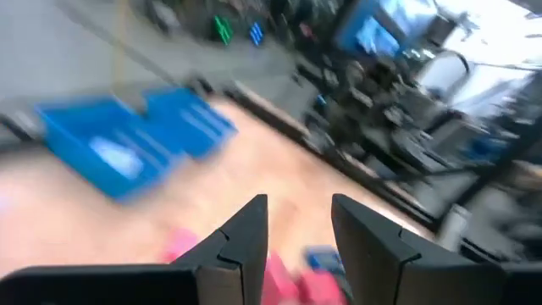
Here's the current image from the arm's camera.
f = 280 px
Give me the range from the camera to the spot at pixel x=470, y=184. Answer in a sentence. The image puts the spot at pixel x=470, y=184 at a depth of 0.71 metres.
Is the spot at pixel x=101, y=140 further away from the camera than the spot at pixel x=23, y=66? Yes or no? No
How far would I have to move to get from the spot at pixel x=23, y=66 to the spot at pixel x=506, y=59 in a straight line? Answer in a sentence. The distance of the spot at pixel x=23, y=66 from the spot at pixel x=506, y=59 is about 5.09 metres.
